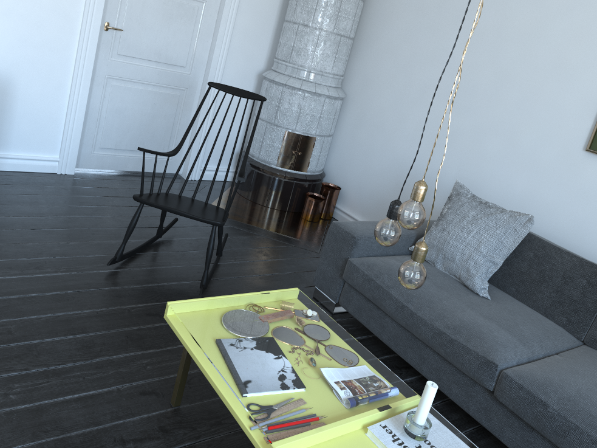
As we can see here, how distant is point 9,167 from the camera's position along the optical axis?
372 cm

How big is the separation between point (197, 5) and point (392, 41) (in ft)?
5.17

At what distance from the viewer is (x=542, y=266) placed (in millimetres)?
2871

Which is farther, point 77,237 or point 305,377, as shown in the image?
point 305,377

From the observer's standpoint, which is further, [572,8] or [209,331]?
[209,331]

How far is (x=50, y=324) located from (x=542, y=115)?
292cm

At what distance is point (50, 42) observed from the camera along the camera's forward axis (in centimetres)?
353

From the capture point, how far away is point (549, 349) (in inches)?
100

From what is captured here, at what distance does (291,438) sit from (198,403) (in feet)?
13.0

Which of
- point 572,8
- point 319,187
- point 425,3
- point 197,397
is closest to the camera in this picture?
point 197,397

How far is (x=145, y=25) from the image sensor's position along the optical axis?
389 centimetres

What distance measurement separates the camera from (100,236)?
3.19 m

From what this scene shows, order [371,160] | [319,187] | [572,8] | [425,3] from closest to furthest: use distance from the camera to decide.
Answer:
1. [572,8]
2. [425,3]
3. [371,160]
4. [319,187]

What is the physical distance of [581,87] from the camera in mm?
3058

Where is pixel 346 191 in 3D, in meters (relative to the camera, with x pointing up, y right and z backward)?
(0.28, 0.41, -4.59)

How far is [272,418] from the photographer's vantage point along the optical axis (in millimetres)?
10725

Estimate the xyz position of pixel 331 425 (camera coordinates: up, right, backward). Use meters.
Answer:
(-2.13, 0.35, -6.05)

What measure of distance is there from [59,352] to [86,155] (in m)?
2.26

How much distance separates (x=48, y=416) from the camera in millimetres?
1884

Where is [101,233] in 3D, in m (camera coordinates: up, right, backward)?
(-0.06, -1.18, -3.23)

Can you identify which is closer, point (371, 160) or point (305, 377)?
point (371, 160)

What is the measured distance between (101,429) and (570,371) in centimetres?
185

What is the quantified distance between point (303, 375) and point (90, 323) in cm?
942
